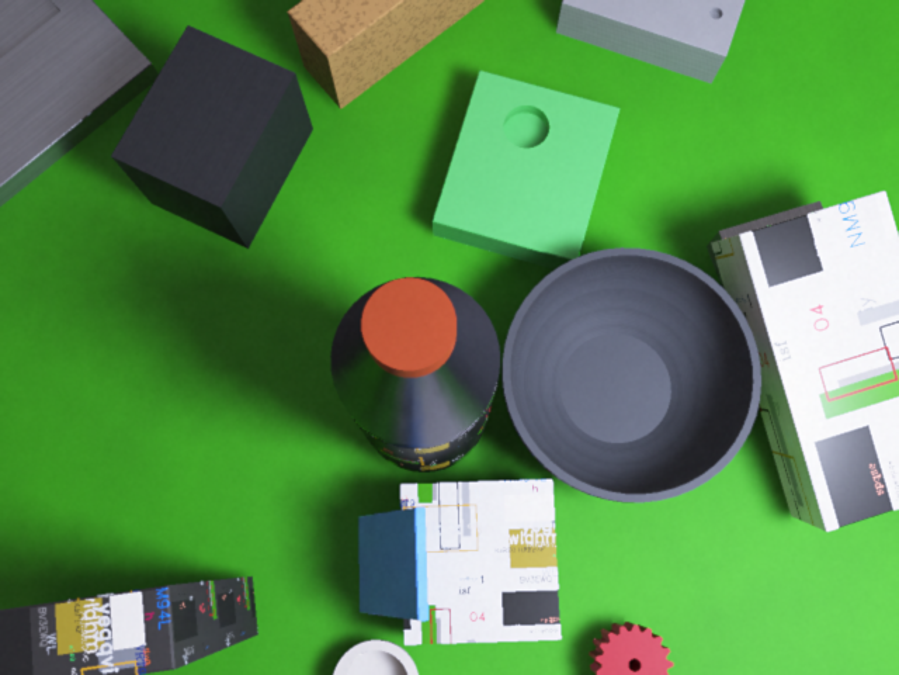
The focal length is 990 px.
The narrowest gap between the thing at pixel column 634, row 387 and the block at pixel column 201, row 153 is 142 mm.
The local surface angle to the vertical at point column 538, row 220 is 90°.
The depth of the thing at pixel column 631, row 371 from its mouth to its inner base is 45 mm.
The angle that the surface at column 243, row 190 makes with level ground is 90°.
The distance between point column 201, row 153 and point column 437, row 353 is 205 mm.
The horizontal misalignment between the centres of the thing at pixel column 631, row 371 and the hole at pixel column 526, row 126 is 138 mm.
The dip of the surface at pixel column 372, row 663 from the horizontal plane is 0°.
